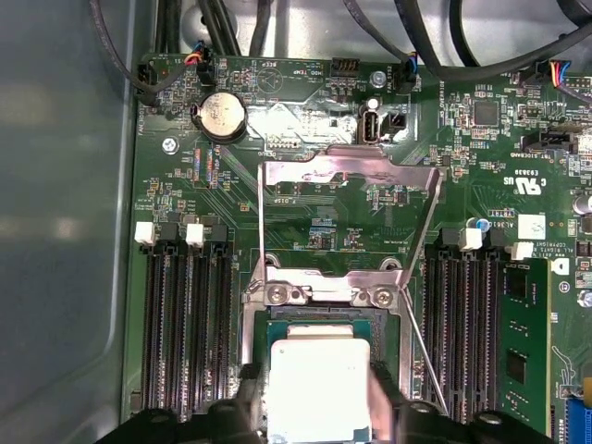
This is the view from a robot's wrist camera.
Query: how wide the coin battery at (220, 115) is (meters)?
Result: The coin battery at (220, 115): about 0.023m.
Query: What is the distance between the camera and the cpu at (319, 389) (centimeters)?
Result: Estimated at 15.4cm.
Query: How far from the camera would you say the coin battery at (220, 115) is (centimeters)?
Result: I'd estimate 16.3cm.
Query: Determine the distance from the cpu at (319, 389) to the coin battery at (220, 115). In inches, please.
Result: Around 5.0in.
